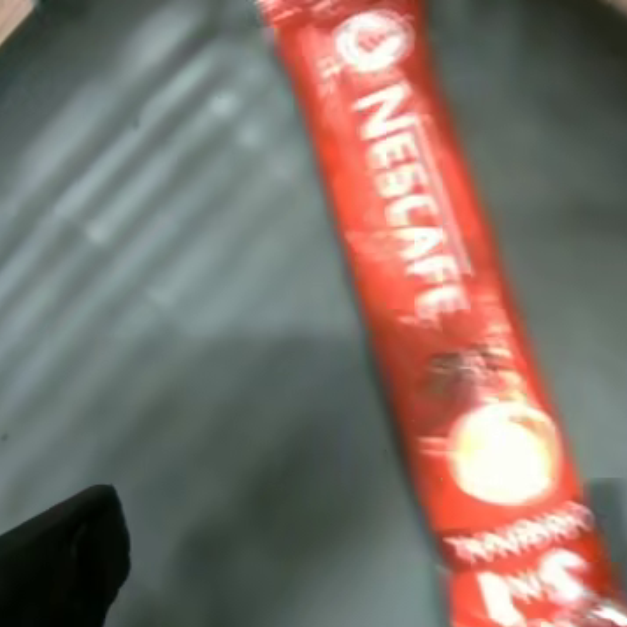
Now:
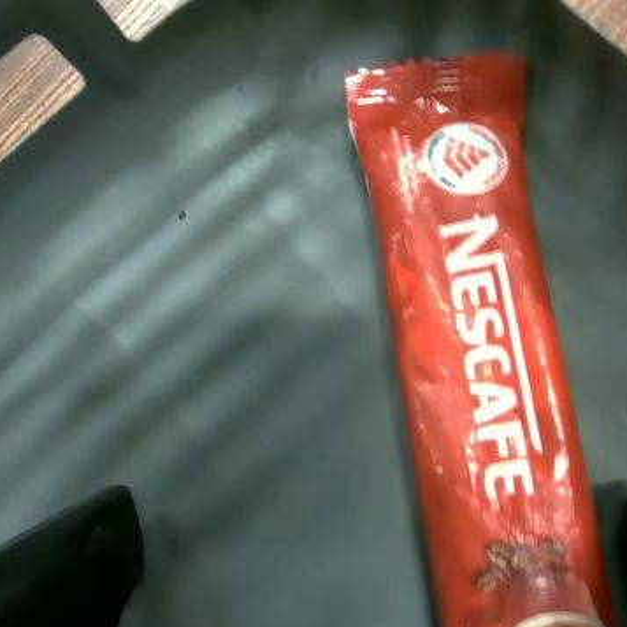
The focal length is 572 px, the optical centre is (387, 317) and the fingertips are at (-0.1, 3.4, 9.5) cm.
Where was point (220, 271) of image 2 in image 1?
[176, 165]
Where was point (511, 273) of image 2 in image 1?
[425, 129]
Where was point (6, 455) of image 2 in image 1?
[6, 343]
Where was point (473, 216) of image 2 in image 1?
[384, 87]
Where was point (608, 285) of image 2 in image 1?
[514, 130]
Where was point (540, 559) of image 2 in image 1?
[480, 362]
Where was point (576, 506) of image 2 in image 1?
[506, 317]
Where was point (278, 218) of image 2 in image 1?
[222, 114]
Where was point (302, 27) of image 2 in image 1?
out of view
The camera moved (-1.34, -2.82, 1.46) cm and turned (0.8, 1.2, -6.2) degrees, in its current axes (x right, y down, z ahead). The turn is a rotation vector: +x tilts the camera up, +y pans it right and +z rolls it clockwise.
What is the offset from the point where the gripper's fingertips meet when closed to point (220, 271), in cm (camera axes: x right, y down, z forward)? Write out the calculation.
In image 1: (176, 165)
Lens distortion: small
Without the rotation = (176, 165) rotated by (-0.8, -1.2, 6.2) degrees = (181, 150)
Disparity in y = 150 - 271 = -121 px
Pixels from centre = 150 - 317 = -167 px
Depth = (focal length × move down - pixels from centre × move ahead) / disparity = (572 × (-2.82) - (-167) × 1.46) / (-121) = (-1613.04 - (-243.82)) / (-121) = -1369.22 / (-121) = 11.3 cm
Right of the camera = (x - centre x) × depth / focal length = (220 - 387) × 11.3 / 572 = -3.3 cm
Down from the camera = (y - centre y) × depth / focal length = (271 - 317) × 11.3 / 572 = -0.9 cm
Offset = (right, down, depth) - fingertips = (-3.3, -0.9, 11.3) - (-0.1, 3.4, 9.5) = (-3.2, -4.3, 1.8) cm
Between the fingers? no
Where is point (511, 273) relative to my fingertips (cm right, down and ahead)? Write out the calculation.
In image 1: (425, 129)
Lens distortion: small
Without the rotation = (425, 129) rotated by (-0.8, -1.2, 6.2) degrees = (432, 143)
Disparity in y = 143 - 273 = -130 px
Pixels from centre = 143 - 317 = -174 px
Depth = (focal length × move down - pixels from centre × move ahead) / disparity = (572 × (-2.82) - (-174) × 1.46) / (-130) = (-1613.04 - (-254.04)) / (-130) = -1359 / (-130) = 10.5 cm
Right of the camera = (x - centre x) × depth / focal length = (511 - 387) × 10.5 / 572 = 2.3 cm
Down from the camera = (y - centre y) × depth / focal length = (273 - 317) × 10.5 / 572 = -0.8 cm
Offset = (right, down, depth) - fingertips = (2.3, -0.8, 10.5) - (-0.1, 3.4, 9.5) = (2.4, -4.2, 1.0) cm
Between the fingers? no
